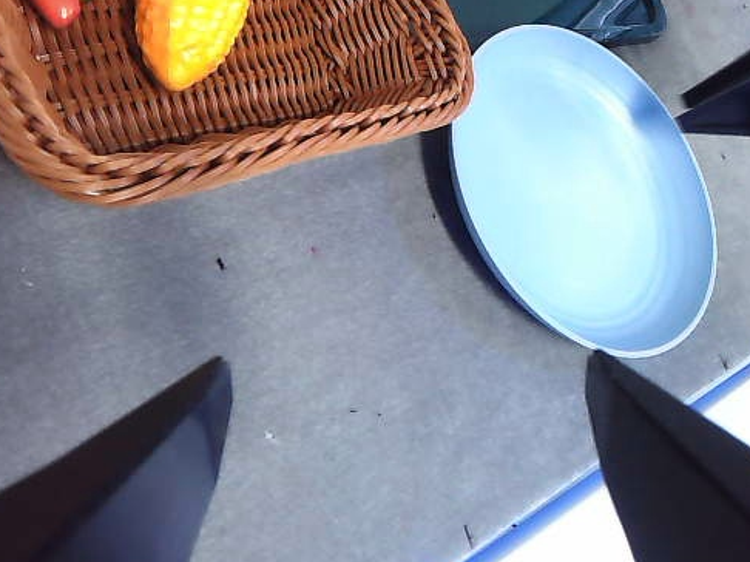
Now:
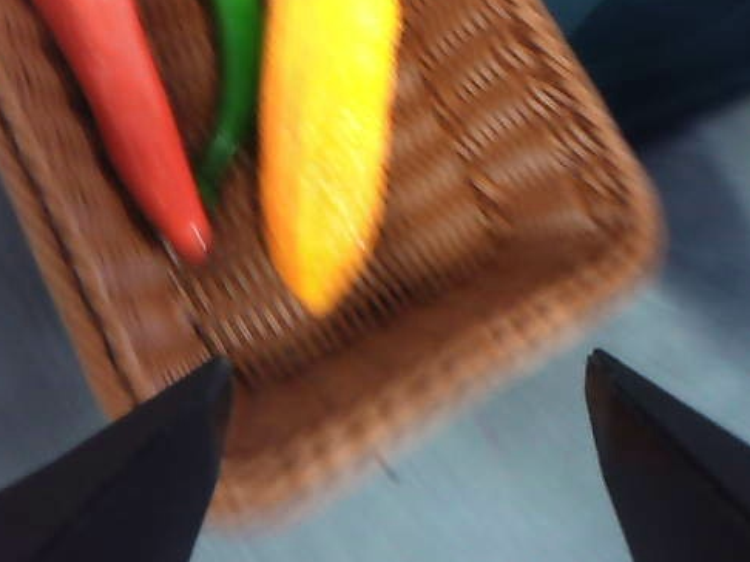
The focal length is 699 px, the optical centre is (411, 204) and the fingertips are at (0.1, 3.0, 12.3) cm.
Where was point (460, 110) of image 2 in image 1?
out of view
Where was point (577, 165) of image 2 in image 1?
[413, 28]
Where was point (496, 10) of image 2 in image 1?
out of view
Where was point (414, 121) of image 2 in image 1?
out of view
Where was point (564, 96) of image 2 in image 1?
out of view
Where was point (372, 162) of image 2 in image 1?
out of view
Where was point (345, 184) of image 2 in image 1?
out of view
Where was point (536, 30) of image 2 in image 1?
out of view
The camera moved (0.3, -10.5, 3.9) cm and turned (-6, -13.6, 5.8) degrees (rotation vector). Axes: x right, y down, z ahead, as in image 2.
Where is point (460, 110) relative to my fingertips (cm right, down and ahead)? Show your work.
Match in image 1: out of view, so can't triangulate
Depth ~ 30.3 cm
Right of the camera = (x - centre x) * depth / focal length = (460 - 411) * 30.3 / 699 = 2.1 cm
Down from the camera = (y - centre y) * depth / focal length = (110 - 204) * 30.3 / 699 = -4.1 cm
Offset = (right, down, depth) - fingertips = (2.1, -4.1, 30.3) - (0.1, 3.0, 12.3) = (2.0, -7.1, 18.0) cm
Is that point where the fingertips would close? no
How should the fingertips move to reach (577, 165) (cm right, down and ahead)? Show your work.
Match in image 1: (413, 28)
Lens distortion: small
With the camera's turn undone = (413, 28) rotated by (6, 13.6, -5.8) degrees = (562, -66)
Disparity in y = -66 - 165 = -231 px
Pixels from centre = -66 - 204 = -270 px
Depth = (focal length * move down - pixels from centre * move ahead) / disparity = (699 * (-10.5) - (-270) * 3.9) / (-231) = (-7339.5 - (-1053)) / (-231) = -6286.5 / (-231) = 27.2 cm
Right of the camera = (x - centre x) * depth / focal length = (577 - 411) * 27.2 / 699 = 6.5 cm
Down from the camera = (y - centre y) * depth / focal length = (165 - 204) * 27.2 / 699 = -1.5 cm
Offset = (right, down, depth) - fingertips = (6.5, -1.5, 27.2) - (0.1, 3.0, 12.3) = (6.4, -4.5, 14.9) cm
Is that point where the fingertips would close? no
